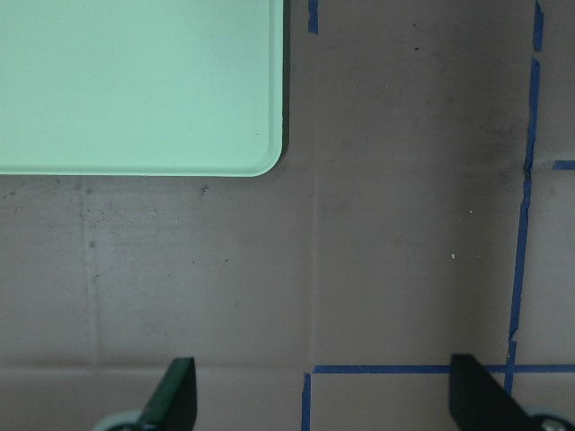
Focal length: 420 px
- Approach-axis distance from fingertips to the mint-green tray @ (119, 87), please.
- Roughly 28.8cm ahead of the tips.
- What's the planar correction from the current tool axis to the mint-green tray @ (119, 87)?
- Go 19.1cm left and 16.3cm up.
